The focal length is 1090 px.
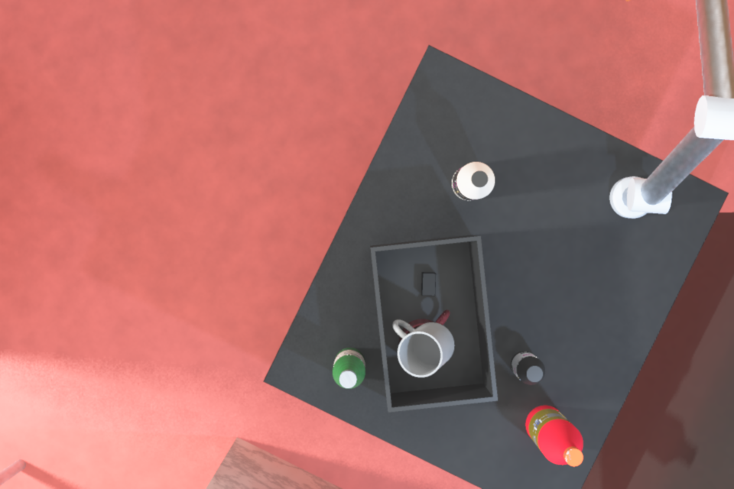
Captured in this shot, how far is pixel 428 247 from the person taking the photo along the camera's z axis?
213.3cm

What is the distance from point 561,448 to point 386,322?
0.439m

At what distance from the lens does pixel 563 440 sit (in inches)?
75.08

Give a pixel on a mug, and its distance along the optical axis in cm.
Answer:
(423, 348), 204.2 cm

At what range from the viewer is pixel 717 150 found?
2.747 meters

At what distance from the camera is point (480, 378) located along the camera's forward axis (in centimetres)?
213.8

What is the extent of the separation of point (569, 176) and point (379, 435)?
0.629 m

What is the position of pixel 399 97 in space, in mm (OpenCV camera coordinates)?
(82, -371, 2744)

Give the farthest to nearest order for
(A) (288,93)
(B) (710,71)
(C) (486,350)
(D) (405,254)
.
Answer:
(A) (288,93) → (D) (405,254) → (C) (486,350) → (B) (710,71)

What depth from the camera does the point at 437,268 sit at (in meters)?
2.133

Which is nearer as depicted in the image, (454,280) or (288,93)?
(454,280)

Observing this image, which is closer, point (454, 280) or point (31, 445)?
point (454, 280)

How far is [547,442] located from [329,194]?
1.030 metres

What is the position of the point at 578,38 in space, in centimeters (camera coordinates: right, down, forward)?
(53.2, -51.8, 274.1)

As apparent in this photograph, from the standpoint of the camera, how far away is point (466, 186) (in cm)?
197.1

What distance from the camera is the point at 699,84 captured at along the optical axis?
274.3 centimetres

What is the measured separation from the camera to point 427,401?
1.997 m

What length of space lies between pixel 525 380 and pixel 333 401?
382 millimetres
